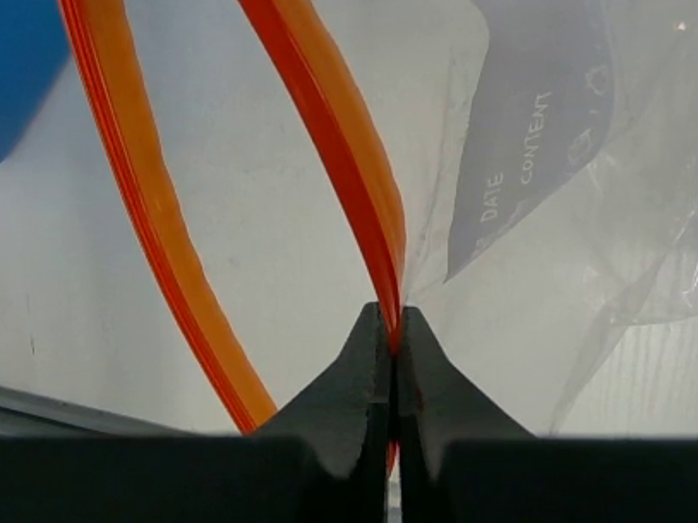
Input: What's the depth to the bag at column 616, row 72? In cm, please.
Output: About 30.0 cm.
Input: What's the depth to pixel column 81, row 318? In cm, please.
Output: About 49.0 cm.
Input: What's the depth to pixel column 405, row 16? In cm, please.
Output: About 33.2 cm.
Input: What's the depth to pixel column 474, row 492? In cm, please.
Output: About 3.4 cm.
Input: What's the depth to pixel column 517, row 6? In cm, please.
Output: About 30.9 cm.
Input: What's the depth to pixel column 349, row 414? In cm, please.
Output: About 8.8 cm.
